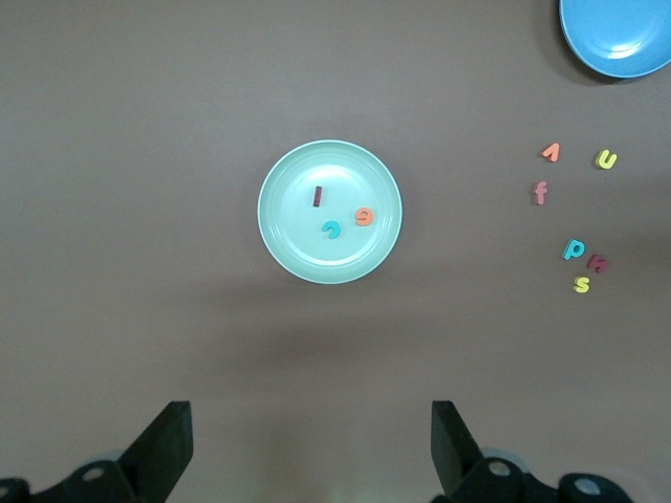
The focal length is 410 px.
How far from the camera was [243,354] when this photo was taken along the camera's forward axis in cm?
61.1

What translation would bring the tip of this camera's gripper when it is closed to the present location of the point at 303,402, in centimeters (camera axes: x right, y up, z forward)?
(-4.4, -16.6, 46.5)

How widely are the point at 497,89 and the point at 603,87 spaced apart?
154mm

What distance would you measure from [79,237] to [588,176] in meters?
0.740

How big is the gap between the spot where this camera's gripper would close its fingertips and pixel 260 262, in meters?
0.440

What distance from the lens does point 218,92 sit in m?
0.546

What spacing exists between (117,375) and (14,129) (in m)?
0.371

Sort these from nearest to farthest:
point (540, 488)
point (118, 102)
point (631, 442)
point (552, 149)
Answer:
point (540, 488)
point (118, 102)
point (552, 149)
point (631, 442)

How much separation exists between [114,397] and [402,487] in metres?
0.478

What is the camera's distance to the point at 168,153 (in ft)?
1.824

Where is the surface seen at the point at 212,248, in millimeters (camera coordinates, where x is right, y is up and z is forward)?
(-181, 10, 582)

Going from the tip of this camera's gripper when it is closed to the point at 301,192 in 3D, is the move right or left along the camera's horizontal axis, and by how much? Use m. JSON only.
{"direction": "left", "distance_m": 0.042}

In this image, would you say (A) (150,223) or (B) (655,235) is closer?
(A) (150,223)

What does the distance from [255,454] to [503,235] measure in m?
0.513

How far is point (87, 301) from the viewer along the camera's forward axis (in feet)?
1.919

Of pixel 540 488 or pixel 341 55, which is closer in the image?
pixel 540 488

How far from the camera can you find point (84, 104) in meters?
0.539

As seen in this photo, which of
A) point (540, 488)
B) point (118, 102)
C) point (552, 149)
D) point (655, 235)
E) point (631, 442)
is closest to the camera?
point (540, 488)

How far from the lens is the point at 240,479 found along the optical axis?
0.647m

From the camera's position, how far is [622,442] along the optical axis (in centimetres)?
67.4

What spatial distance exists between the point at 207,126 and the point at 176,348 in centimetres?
32.5

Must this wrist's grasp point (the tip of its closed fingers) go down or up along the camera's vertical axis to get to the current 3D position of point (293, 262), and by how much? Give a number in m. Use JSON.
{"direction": "up", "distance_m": 0.053}

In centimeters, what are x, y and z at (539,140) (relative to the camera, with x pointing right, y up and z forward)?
(28.8, 16.6, 58.0)

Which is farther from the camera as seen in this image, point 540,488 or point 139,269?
point 139,269

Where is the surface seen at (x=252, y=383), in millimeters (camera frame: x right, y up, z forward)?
(-132, -194, 620)

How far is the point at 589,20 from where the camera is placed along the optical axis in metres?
0.554

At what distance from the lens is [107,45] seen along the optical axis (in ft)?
1.734
